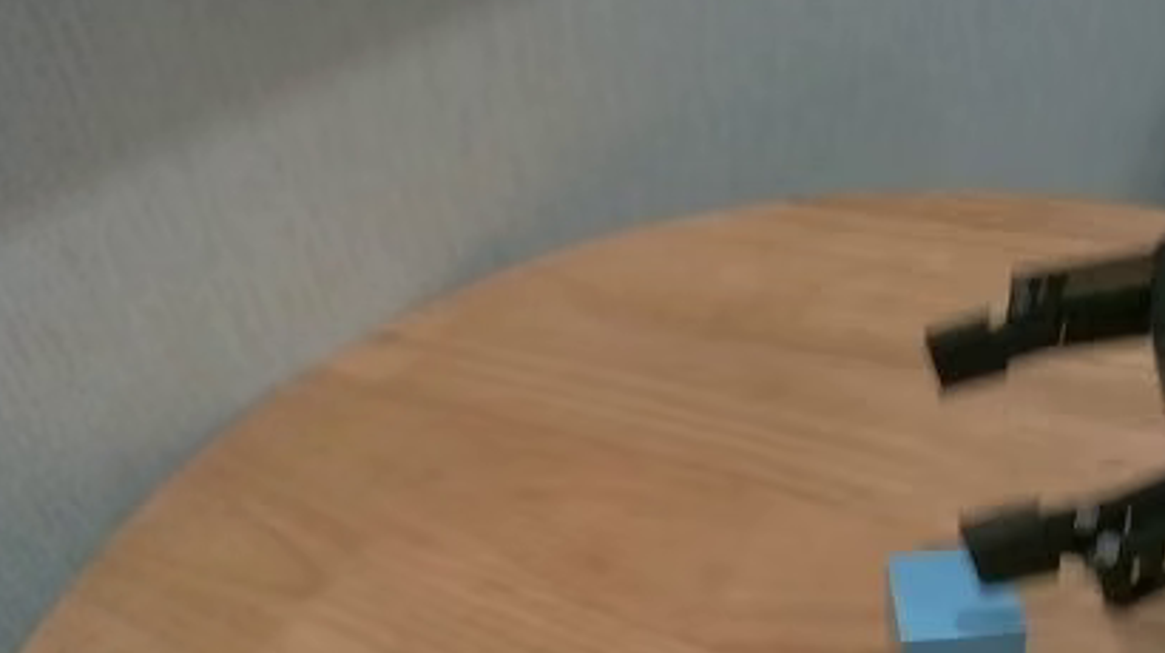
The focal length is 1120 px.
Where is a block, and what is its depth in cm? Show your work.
Position in the image: (958, 628)
Edges: (893, 633), (1024, 633)
Size in the image = 1024 - 893 = 131 px
True size ≈ 3.1 cm
Distance from the camera = focal length · true size / size in the image = 1120 · 3.1 / 131 = 26.5 cm
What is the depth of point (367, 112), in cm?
49.2
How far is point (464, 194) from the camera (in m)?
0.545
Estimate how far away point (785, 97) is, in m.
0.683
